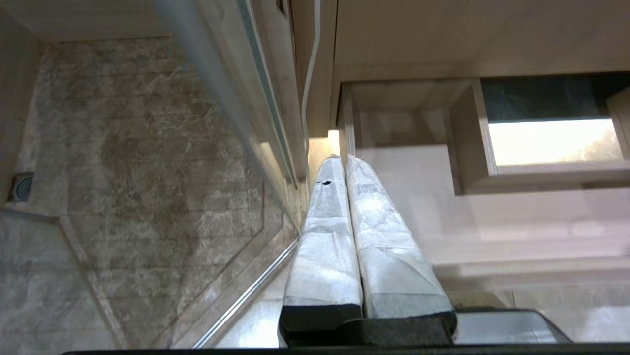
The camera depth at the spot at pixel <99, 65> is 63.7 cm.
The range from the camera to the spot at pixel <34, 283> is 53.0 cm.
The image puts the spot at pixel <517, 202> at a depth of 43.3 cm.
